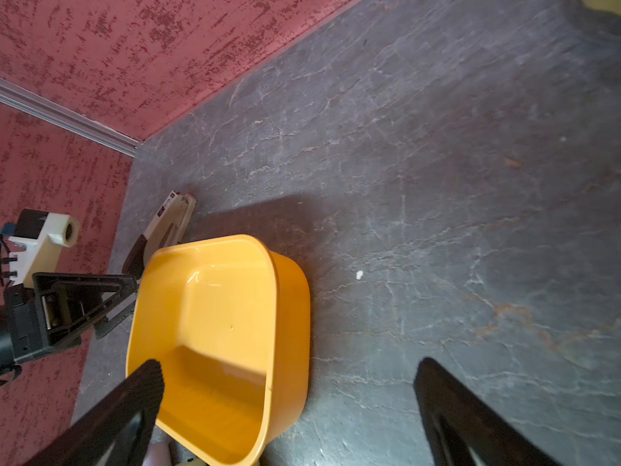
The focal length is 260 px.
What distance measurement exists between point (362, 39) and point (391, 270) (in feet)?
0.75

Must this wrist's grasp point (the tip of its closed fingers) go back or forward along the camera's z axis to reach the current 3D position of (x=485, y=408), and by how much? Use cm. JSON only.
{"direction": "back", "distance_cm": 2.0}

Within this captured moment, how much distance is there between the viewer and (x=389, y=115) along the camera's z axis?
24.2 centimetres

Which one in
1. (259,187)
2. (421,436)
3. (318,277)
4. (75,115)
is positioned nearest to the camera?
(421,436)

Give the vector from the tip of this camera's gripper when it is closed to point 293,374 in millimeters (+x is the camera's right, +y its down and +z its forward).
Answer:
(-5, 53, 109)

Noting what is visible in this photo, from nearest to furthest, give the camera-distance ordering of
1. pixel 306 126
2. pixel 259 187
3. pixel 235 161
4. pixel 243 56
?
pixel 306 126, pixel 259 187, pixel 235 161, pixel 243 56

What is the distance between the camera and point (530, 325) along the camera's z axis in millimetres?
164

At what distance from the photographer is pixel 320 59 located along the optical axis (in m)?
0.31

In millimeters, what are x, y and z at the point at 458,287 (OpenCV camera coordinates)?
(98, 33, 187)

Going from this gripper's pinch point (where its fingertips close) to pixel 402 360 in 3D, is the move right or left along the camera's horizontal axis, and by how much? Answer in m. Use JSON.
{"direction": "right", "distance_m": 0.073}

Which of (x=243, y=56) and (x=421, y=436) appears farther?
(x=243, y=56)

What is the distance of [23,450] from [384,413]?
81.2 cm

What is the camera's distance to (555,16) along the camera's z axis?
0.613 ft

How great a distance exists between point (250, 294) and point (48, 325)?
0.18 m

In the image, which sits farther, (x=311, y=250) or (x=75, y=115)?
(x=75, y=115)

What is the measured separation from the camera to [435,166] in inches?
8.31

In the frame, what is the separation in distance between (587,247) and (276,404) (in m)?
0.20

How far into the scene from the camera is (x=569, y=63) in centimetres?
17.8

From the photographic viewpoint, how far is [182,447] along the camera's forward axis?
0.31 m

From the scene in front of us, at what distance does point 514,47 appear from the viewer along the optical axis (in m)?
0.20

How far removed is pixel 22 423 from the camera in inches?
20.17

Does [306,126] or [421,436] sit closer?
[421,436]

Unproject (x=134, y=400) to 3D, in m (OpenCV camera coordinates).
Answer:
(-0.054, 0.048, 0.076)

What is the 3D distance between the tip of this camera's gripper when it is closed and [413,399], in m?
0.13

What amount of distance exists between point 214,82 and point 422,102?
39.3 centimetres

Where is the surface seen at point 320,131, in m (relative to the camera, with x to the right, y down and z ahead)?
(0.009, -0.104, 0.287)

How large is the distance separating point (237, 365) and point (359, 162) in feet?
0.76
